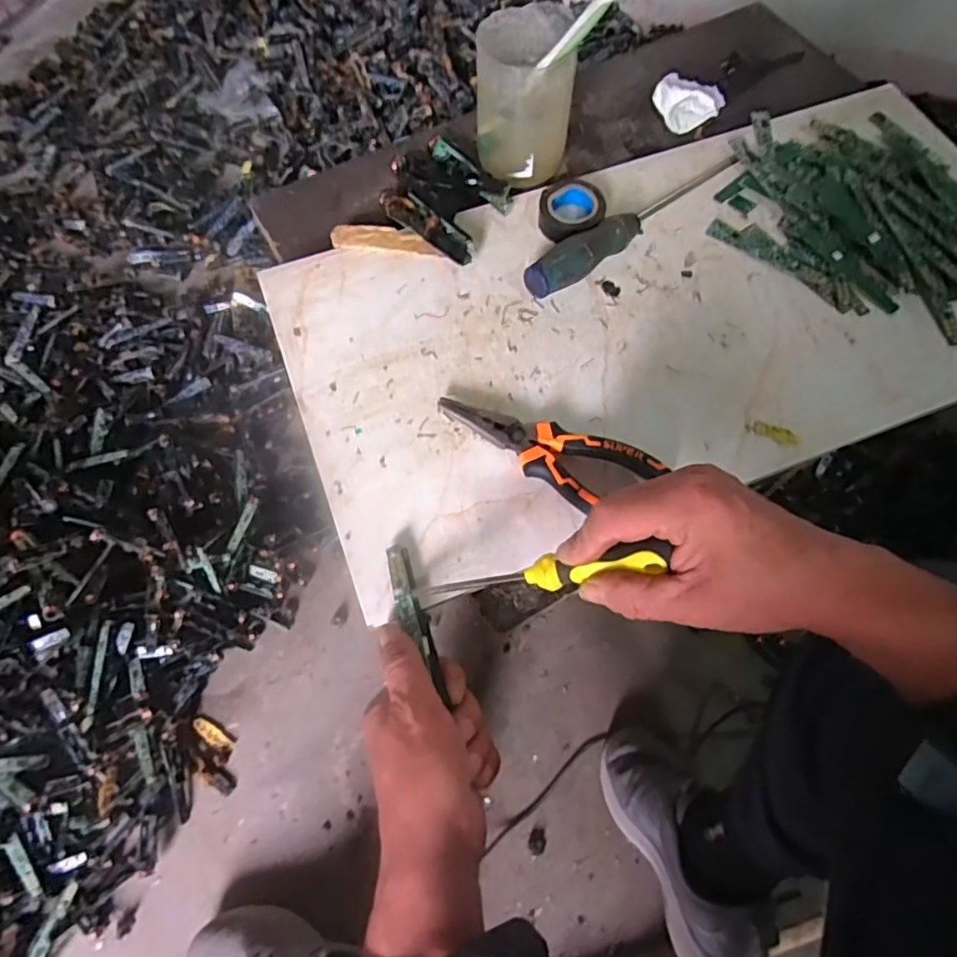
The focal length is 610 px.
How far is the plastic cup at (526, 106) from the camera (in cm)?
49.4
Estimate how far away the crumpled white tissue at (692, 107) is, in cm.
56.4
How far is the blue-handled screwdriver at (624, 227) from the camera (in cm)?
48.4
